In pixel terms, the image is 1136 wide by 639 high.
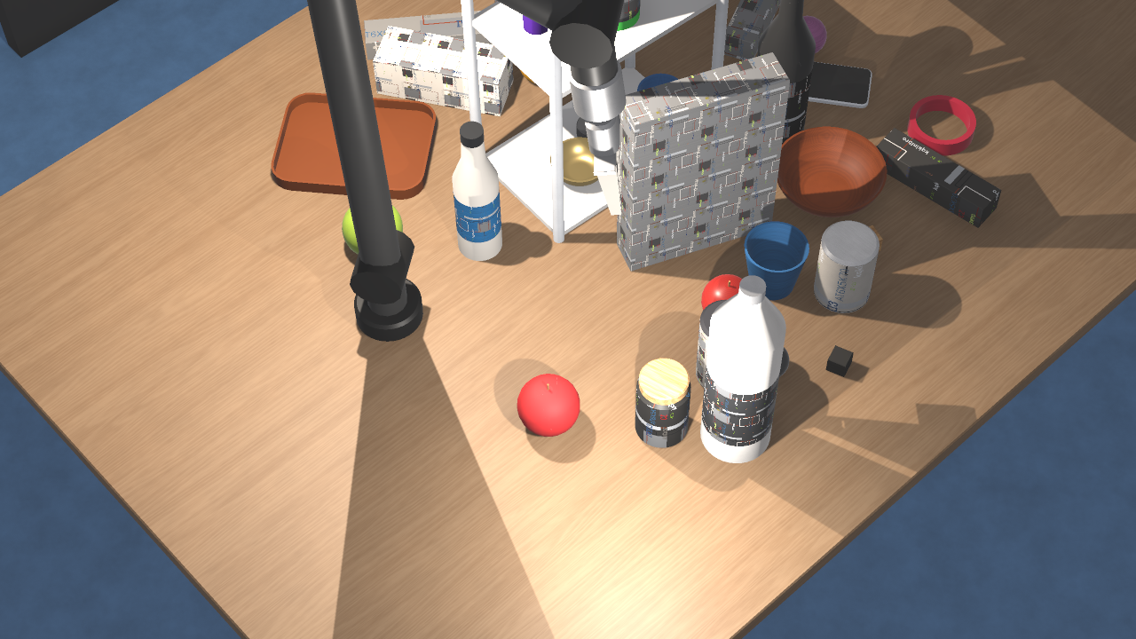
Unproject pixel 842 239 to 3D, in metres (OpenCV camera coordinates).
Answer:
(0.351, -0.103, 2.400)

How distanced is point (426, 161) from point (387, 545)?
0.593m

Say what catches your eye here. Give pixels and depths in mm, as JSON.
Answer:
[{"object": "bowl", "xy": [831, 171], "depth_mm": 2603}, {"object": "bottle", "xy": [742, 374], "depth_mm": 2175}]

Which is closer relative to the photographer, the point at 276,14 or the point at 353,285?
the point at 353,285

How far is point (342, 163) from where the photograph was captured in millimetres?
2202

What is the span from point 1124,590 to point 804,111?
1000 millimetres

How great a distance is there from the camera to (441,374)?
2.418 meters

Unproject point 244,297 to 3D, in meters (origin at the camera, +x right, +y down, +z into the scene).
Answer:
(-0.430, -0.029, 2.492)

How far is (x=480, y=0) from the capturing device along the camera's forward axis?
9.217 feet

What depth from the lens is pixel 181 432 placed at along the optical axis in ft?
7.774

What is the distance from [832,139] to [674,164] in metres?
0.338

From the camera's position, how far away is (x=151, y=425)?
2376 mm

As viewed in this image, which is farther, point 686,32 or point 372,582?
point 686,32

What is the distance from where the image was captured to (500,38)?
237.4 cm

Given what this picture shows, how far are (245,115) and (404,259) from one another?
0.456 m

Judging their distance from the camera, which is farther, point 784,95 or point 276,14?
point 276,14

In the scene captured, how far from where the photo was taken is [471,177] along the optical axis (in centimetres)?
239.6

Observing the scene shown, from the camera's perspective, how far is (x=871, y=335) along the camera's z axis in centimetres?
244.6
